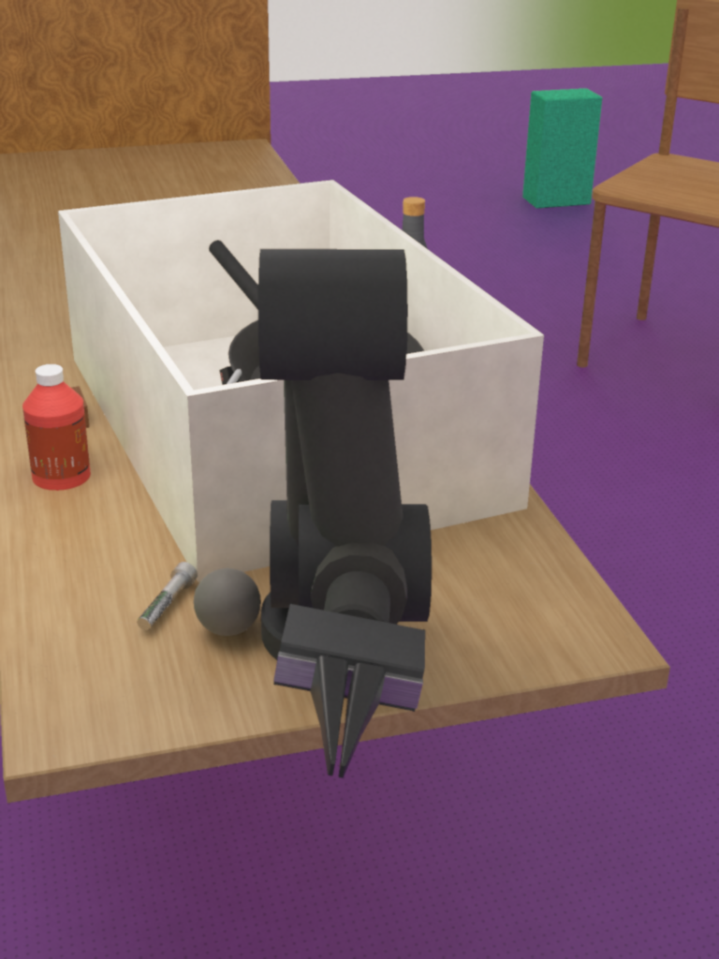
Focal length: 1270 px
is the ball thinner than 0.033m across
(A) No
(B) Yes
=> A
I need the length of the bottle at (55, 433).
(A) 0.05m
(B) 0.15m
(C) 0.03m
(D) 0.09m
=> B
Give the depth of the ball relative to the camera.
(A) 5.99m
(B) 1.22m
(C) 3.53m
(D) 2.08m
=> B
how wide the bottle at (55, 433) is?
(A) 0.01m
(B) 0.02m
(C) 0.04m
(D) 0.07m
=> D
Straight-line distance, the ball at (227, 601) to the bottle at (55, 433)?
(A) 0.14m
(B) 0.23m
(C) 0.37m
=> C
